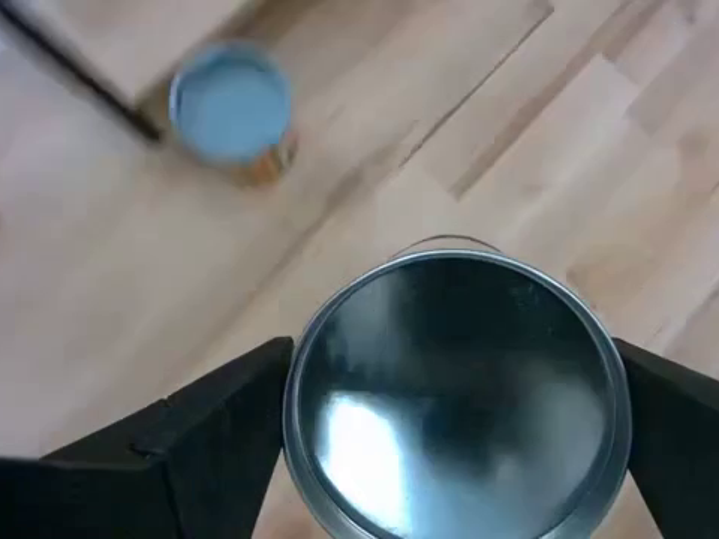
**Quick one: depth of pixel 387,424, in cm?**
9.6 cm, roughly.

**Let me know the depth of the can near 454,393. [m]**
The depth is 0.094 m.

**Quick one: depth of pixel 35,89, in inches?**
Its depth is about 12.6 in.

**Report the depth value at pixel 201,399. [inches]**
That's 3.0 in.

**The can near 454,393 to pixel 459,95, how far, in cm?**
About 28.4 cm apart.

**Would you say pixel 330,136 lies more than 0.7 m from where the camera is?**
nope

